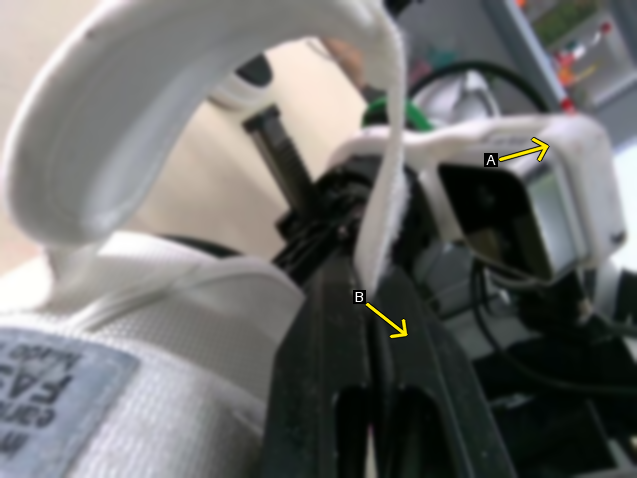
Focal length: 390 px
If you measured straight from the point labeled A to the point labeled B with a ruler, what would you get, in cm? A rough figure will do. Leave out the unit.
7
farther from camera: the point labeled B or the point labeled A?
point labeled A
